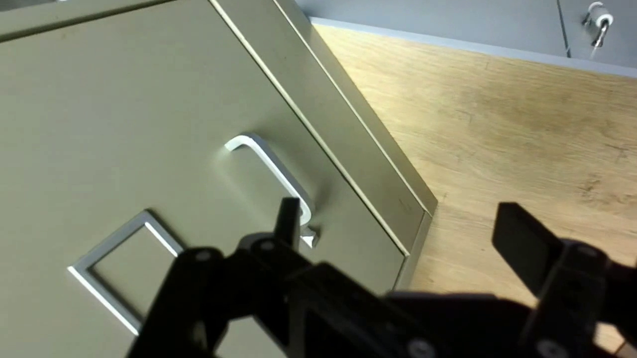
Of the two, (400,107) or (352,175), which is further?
(400,107)

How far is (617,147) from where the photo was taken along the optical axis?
1.247 ft

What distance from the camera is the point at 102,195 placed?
0.23 meters

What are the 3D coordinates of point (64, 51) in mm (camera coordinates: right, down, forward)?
(-169, -83, 240)

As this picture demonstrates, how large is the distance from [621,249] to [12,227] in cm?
57.6

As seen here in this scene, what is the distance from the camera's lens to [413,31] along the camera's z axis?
16.35 inches

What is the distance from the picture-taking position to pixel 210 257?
108 mm

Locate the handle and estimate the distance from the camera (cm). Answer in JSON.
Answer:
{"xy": [277, 169], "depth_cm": 28.8}

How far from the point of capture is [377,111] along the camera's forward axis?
479 mm

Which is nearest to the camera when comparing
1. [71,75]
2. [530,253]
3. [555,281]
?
[555,281]

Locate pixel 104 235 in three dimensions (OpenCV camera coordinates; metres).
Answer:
(-0.130, 0.034, 0.219)

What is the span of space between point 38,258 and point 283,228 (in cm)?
15.5

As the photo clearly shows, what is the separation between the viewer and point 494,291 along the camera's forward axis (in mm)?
552

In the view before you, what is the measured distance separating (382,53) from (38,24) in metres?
0.33

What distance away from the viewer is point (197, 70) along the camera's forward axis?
30.7 cm

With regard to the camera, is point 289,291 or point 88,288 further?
point 88,288

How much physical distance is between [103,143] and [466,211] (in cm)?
43.7

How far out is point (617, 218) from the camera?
418mm
